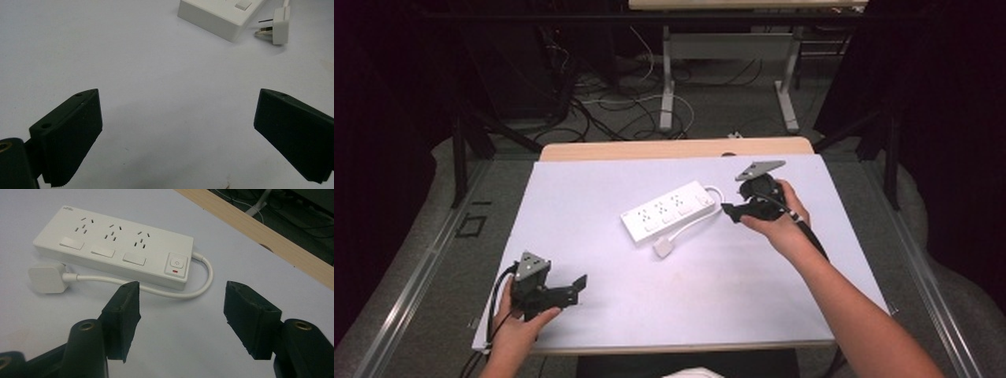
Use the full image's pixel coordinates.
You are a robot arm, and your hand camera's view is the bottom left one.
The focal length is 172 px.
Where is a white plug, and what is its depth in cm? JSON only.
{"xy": [45, 279], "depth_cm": 20.3}
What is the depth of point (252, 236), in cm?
36.4
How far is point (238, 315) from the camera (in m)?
0.087
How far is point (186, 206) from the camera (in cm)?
35.0
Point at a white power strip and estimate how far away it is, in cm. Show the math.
Pixel: (114, 248)
Opposite edges: (44, 228), (189, 265)
Size in pixels = √((189 − 44)² + (265 − 228)²) = 150 px
Real size ≈ 21.4 cm
Depth = focal length × real size / size in pixels = 172 × 21.4 / 150 = 24.5 cm
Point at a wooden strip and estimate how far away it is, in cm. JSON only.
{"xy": [260, 234], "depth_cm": 37.2}
